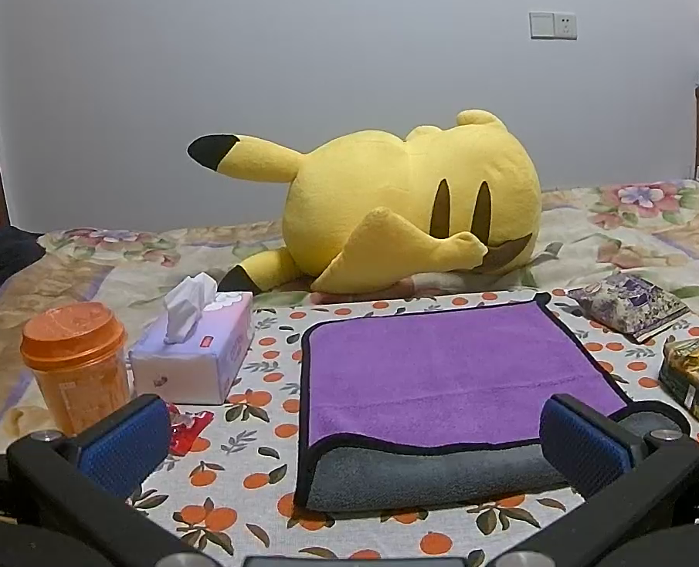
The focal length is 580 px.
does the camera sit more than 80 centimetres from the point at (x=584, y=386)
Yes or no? No.
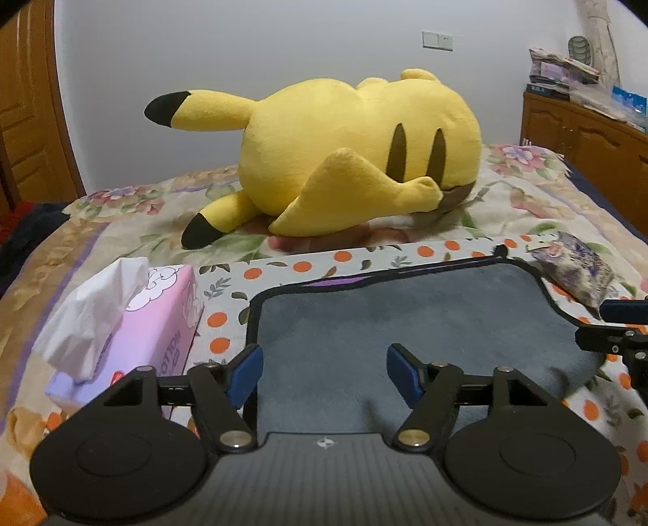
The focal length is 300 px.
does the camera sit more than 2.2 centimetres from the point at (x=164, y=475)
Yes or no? Yes.
